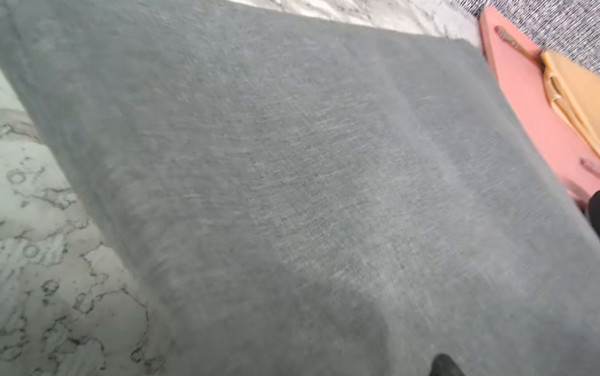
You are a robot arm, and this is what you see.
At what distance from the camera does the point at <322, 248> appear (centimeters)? 13.0 cm
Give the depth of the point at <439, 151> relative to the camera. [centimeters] 19.8 cm
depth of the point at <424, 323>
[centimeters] 13.7 cm
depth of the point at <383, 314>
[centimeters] 12.9 cm
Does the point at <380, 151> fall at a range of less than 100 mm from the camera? no
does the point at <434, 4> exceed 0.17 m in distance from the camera yes
